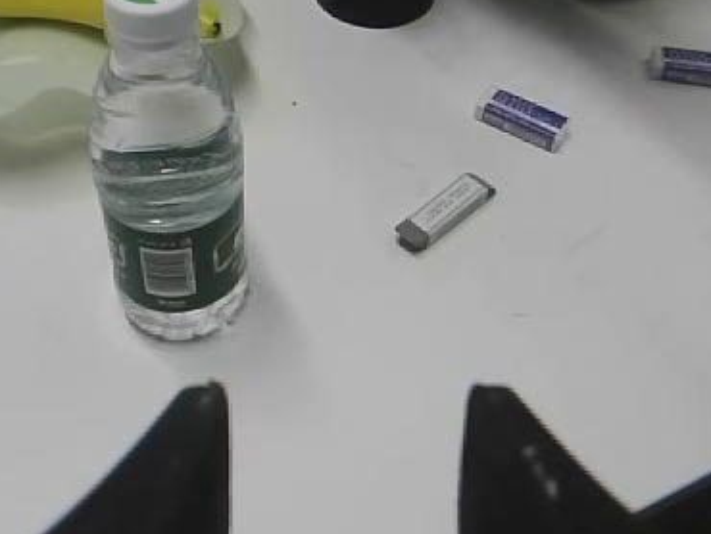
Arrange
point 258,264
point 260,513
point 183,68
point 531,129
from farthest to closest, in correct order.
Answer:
point 531,129 > point 258,264 > point 260,513 > point 183,68

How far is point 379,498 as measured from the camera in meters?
0.381

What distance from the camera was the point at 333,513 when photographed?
37.6 centimetres

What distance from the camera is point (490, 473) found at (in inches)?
4.08

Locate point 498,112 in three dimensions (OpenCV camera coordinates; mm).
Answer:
(78, -85, 515)

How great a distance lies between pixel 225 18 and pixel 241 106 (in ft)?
0.161

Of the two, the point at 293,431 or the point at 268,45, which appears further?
the point at 268,45

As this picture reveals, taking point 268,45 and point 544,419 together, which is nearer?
point 544,419

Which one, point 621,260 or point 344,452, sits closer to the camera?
point 344,452

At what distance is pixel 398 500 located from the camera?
38.1cm

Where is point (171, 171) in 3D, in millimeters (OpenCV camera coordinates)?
(-66, -34, 336)

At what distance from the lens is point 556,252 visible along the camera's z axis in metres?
0.467

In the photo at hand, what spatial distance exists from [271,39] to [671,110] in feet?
0.771

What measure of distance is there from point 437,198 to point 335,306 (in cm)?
8.4

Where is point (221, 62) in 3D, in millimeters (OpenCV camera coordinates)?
(-78, -119, 541)

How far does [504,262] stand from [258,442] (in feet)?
0.494

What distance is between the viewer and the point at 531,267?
0.460 metres

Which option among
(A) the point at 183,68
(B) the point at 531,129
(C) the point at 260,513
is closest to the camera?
(A) the point at 183,68

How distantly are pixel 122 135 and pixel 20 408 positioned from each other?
0.455ft

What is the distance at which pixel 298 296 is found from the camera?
17.32 inches

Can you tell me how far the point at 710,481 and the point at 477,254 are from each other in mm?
141

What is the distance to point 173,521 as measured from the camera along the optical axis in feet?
0.290

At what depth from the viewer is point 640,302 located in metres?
0.451
